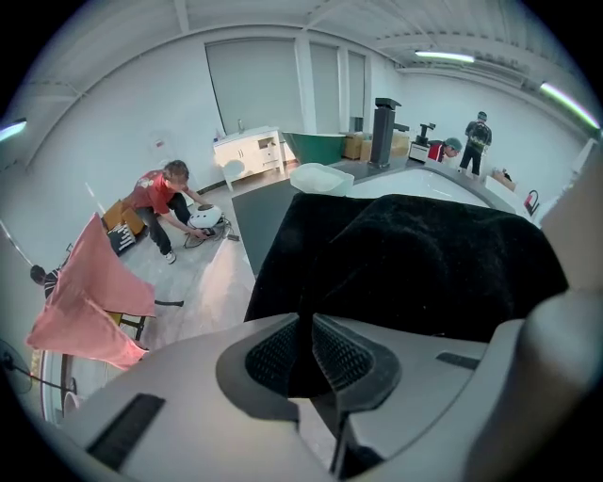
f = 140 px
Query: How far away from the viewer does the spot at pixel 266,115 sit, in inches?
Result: 79.6 in
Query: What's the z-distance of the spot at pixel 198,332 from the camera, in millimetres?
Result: 748 mm
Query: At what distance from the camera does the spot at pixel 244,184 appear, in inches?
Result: 86.8 in
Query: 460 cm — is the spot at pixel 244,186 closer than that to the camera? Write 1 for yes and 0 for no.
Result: 1
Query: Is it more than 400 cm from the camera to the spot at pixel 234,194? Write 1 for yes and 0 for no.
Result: 0
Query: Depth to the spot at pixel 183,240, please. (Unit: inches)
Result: 54.9 in
